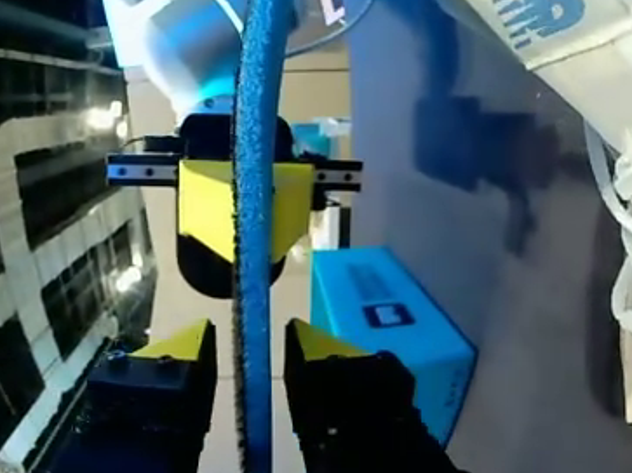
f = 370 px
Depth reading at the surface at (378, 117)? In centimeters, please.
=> 67.1 cm
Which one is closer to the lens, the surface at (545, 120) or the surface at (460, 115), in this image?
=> the surface at (545, 120)
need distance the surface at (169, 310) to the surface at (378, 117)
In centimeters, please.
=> 236.6 cm
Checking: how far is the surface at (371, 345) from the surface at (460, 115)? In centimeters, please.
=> 26.0 cm
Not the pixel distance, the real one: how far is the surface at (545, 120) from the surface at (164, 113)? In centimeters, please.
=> 228.8 cm
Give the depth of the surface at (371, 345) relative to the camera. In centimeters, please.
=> 37.7 cm
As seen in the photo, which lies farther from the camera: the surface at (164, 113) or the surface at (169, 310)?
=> the surface at (169, 310)
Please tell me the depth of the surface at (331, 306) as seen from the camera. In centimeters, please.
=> 46.3 cm
